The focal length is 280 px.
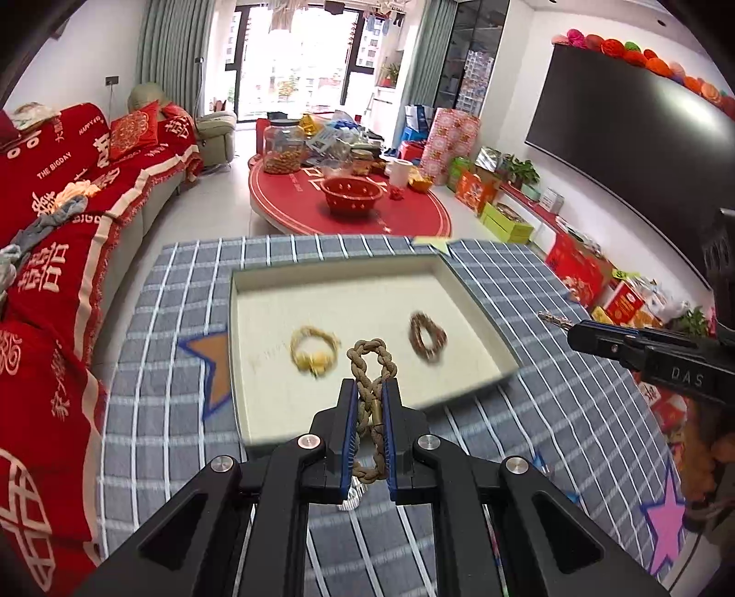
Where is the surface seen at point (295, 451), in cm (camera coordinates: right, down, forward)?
(-2.1, 3.8, 7.0)

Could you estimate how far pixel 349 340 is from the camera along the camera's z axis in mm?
308

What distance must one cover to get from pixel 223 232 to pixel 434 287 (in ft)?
4.584

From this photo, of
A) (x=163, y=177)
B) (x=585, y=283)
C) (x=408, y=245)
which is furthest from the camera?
(x=585, y=283)

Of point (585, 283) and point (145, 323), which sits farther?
point (585, 283)

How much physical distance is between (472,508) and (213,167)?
2.774m

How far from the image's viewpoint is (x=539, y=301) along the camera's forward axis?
1.450 feet

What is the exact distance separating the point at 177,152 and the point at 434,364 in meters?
1.978

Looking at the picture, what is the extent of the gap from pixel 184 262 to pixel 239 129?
445.7cm

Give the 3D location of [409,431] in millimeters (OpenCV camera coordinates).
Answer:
(12, 37, 84)

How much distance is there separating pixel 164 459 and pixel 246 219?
160.2cm

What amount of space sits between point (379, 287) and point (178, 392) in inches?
10.98

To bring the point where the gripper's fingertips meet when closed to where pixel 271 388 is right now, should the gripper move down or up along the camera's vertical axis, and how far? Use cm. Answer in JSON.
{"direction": "down", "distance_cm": 3.6}

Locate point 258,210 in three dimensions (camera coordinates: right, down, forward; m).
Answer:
(-0.340, -0.317, 0.774)

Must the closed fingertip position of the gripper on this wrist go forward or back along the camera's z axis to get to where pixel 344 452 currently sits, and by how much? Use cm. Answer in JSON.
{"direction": "back", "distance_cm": 5.7}

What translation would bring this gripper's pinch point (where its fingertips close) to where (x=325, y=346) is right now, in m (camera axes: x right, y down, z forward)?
(-0.048, 0.000, 0.166)

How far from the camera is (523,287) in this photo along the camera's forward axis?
1.518 feet

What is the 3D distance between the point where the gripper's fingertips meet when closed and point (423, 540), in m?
0.164

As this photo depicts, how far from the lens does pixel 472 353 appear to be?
32.8 cm

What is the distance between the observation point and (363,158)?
39.61 inches

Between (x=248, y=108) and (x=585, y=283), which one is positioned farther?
(x=248, y=108)

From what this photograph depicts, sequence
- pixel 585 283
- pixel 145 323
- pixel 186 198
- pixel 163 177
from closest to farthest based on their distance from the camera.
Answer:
pixel 145 323, pixel 163 177, pixel 585 283, pixel 186 198

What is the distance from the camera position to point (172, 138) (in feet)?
4.094

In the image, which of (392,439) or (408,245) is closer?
(392,439)

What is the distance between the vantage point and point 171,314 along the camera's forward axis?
28.9cm

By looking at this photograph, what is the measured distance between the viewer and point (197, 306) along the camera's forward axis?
30.6cm

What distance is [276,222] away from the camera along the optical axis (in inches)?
28.08
